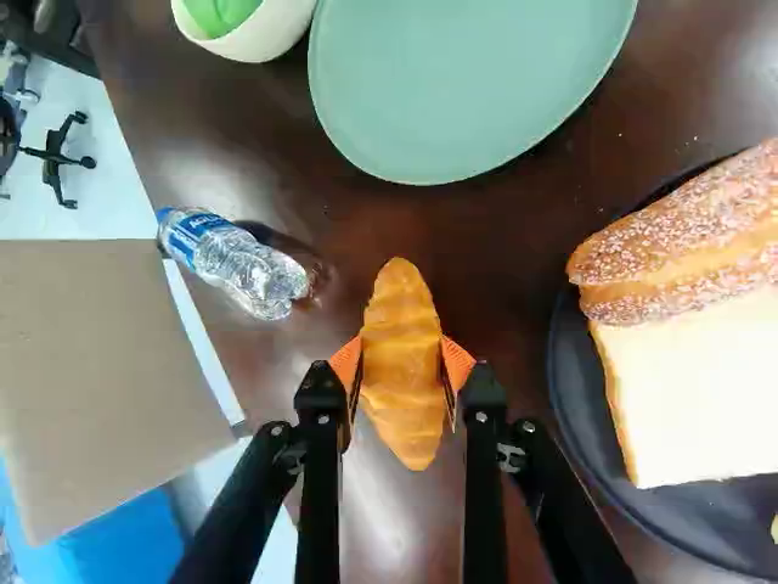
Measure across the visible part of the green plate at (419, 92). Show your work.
Physical size ≈ 22.2 cm
Edges: (313, 92), (588, 92)
Size in the image = 588 - 313 = 275 px
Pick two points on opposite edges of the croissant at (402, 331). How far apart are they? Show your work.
Physical size ≈ 13.0 cm
Edges: (402, 259), (402, 462)
Size in the image = 462 - 259 = 203 px
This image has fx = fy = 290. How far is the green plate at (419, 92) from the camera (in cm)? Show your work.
Distance from the camera = focal length · physical size / size in the image = 290 · 22.2 / 275 = 23.4 cm
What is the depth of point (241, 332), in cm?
32.9
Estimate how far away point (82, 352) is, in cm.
45.4
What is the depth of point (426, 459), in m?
0.18
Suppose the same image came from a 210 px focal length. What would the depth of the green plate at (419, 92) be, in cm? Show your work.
Distance from the camera = focal length · physical size / size in the image = 210 · 22.2 / 275 = 17.0 cm
